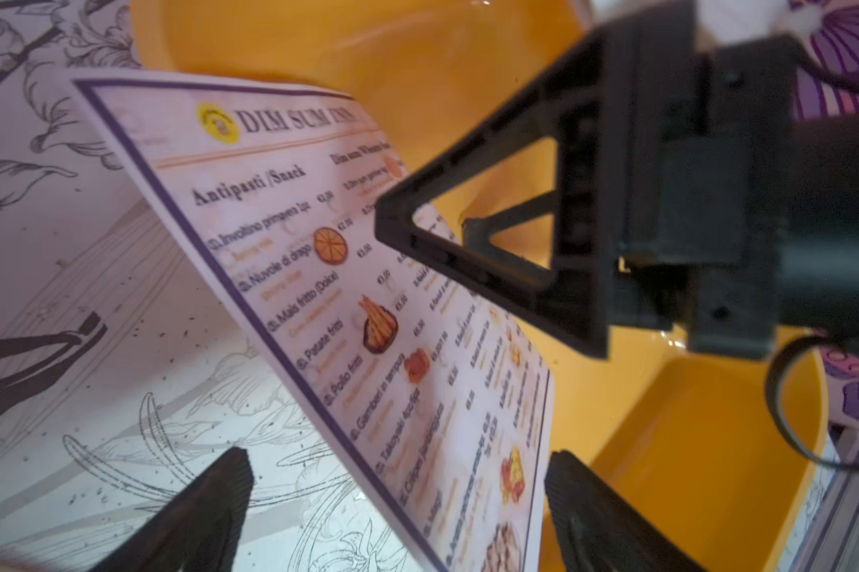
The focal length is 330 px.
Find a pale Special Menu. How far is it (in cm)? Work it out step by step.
Position in the image: (412, 369)
Opposite edges: (199, 76), (539, 541)
Apparent span = √((539 - 199)² + (541 - 76)²) = 576 px
Physical span ≈ 19.0 cm
Distance = focal length · physical span / apparent span = 330 · 19.0 / 576 = 10.9 cm
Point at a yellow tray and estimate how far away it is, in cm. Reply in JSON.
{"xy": [662, 416], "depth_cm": 24.2}
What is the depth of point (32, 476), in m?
0.131
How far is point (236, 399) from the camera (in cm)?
15.9
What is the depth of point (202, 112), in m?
0.098
